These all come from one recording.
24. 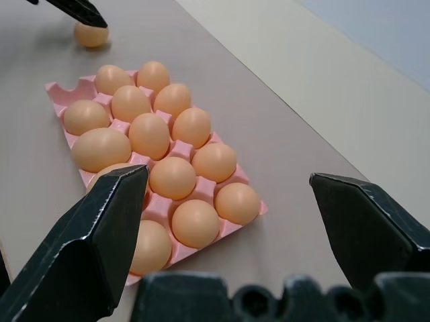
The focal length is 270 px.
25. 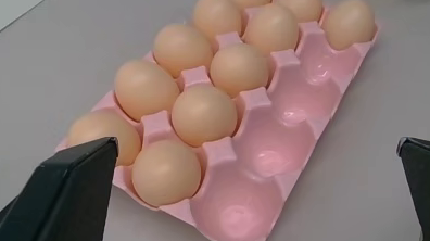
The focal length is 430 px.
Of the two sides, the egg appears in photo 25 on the left.
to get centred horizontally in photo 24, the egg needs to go right.
